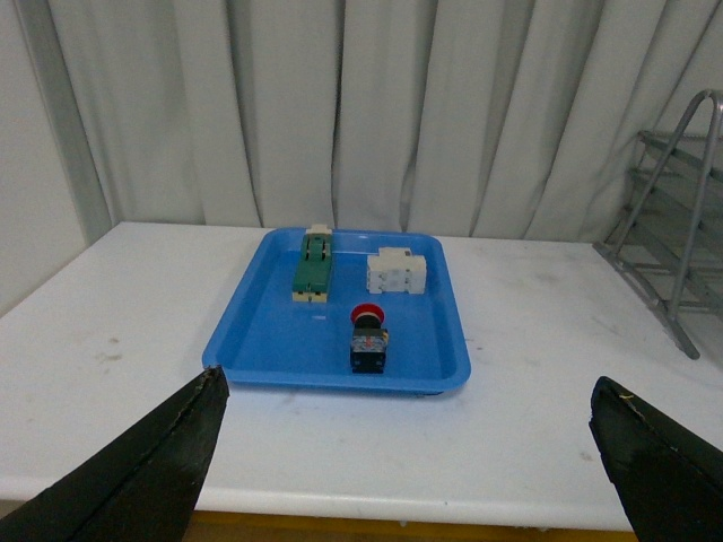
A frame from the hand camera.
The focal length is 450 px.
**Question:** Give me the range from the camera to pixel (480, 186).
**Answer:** 0.696 metres.

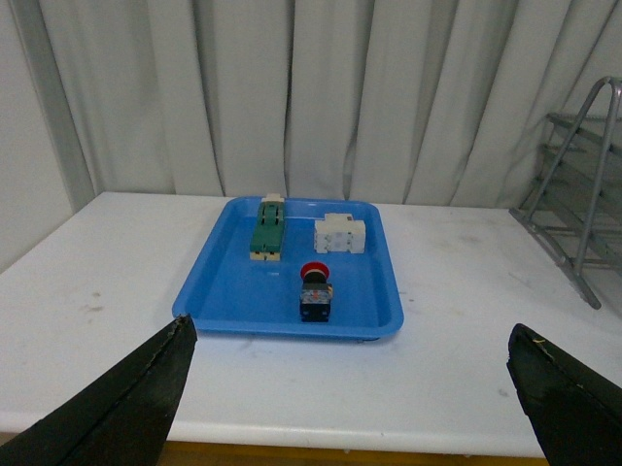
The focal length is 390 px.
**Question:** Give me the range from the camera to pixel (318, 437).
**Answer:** 0.347 metres.

